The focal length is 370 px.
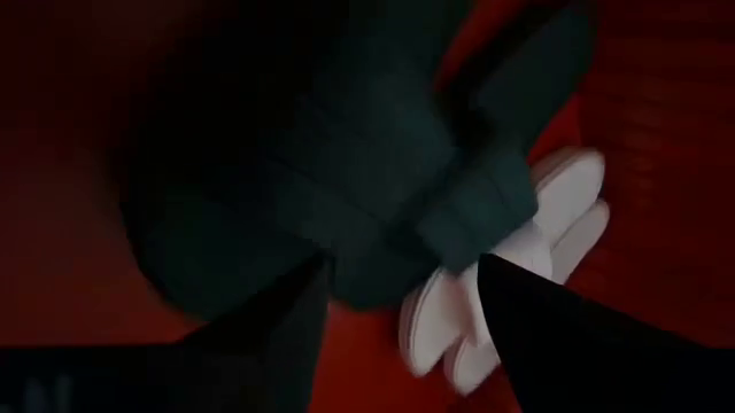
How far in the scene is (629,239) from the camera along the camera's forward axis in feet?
1.34

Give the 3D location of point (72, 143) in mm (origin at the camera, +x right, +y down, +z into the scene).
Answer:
(-106, -24, 132)

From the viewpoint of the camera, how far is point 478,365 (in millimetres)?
346

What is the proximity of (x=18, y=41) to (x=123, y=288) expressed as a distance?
9.6 centimetres

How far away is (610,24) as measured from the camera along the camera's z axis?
24.8cm

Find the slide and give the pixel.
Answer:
(343, 172)

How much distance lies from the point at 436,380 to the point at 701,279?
288mm

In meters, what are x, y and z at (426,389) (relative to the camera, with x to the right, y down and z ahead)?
(0.055, 0.175, 0.362)

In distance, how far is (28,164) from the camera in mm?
126

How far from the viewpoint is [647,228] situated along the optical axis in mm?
381

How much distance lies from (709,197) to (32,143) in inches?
17.18

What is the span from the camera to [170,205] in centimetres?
14.0

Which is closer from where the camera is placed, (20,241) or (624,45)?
(20,241)

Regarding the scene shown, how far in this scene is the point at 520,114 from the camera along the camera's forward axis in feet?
0.84

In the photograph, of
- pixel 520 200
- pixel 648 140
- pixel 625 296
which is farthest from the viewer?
pixel 625 296

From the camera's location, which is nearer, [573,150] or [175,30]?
[175,30]

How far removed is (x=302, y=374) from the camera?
8.1 cm

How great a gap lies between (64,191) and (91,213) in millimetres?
12
